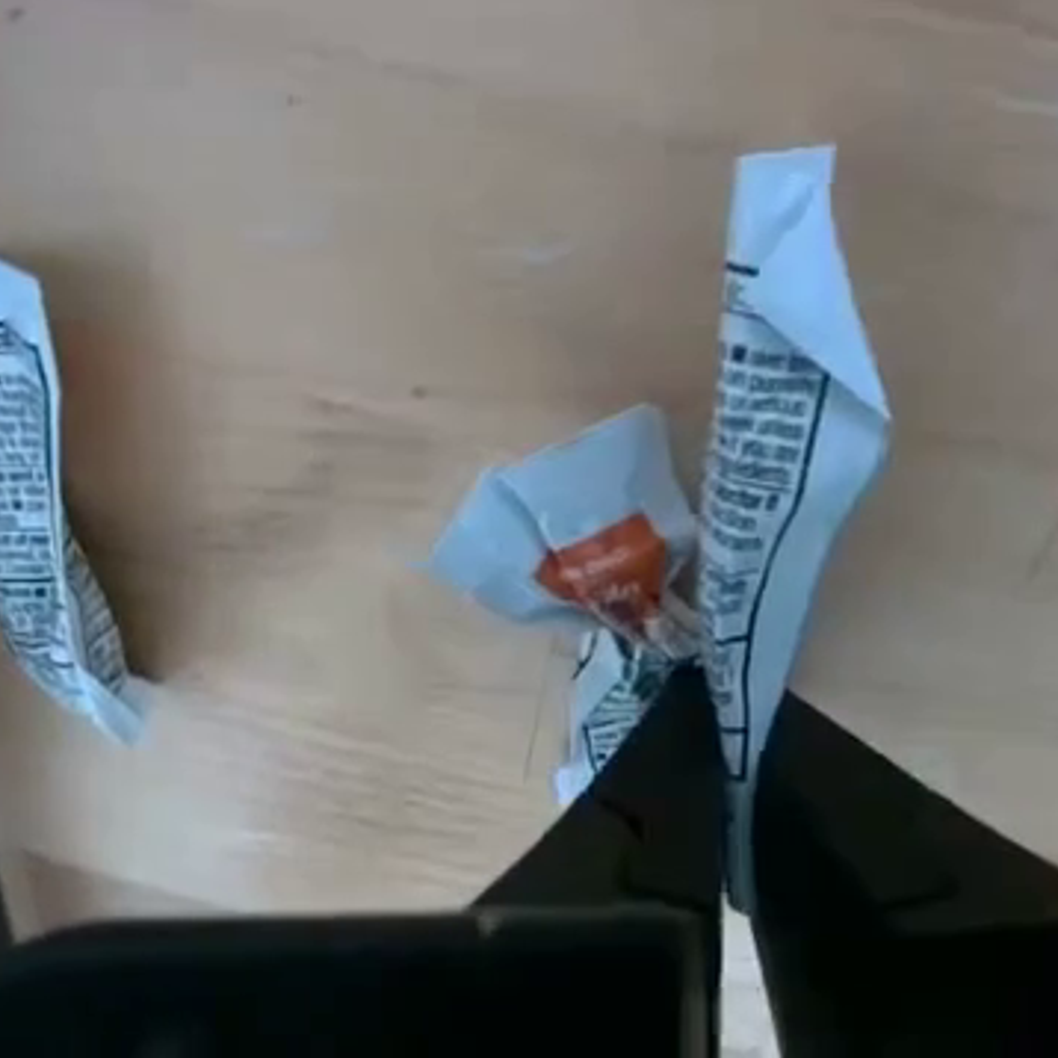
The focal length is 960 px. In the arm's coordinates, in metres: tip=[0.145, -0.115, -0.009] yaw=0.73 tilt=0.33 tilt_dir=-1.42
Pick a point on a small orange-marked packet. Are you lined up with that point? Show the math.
Small orange-marked packet: pixel (633, 619)
Going straight down, the gripper lands at: (714, 704)
Gap right in the image ≈ -0.008 m
Gap up in the image ≈ 0.018 m
Image right, in the arm's axes = (cos(yaw), sin(yaw)) = (cos(0.73), sin(0.73)) = (0.745, 0.667)
Image up, in the arm's axes = (-sin(yaw), cos(yaw)) = (-0.667, 0.745)
Move = gap right · image right + gap up · image up = -0.008 · (0.745, 0.667) + 0.018 · (-0.667, 0.745) = (-0.018, 0.008) m
Goal = tip + move = (0.145, -0.115) + (-0.018, 0.008) = (0.127, -0.107) m
Distance to move = √((-0.018)² + 0.008²) = 0.01970 m
Lined up (within 0.02 m)? 0.01970 < 0.02, so yes
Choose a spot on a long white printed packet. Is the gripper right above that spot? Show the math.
Long white printed packet: pixel (793, 438)
Going straight down, the gripper lands at: (714, 704)
Gap right in the image ≈ 0.006 m
Gap up in the image ≈ 0.041 m
Image right, in the arm's axes = (cos(yaw), sin(yaw)) = (cos(0.73), sin(0.73)) = (0.745, 0.667)
Image up, in the arm's axes = (-sin(yaw), cos(yaw)) = (-0.667, 0.745)
Move = gap right · image right + gap up · image up = 0.006 · (0.745, 0.667) + 0.041 · (-0.667, 0.745) = (-0.023, 0.035) m
Goal = tip + move = (0.145, -0.115) + (-0.023, 0.035) = (0.122, -0.080) m
Distance to move = √((-0.023)² + 0.035²) = 0.042 m
Lined up (within 0.02 m)? 0.042 ≥ 0.02, so no
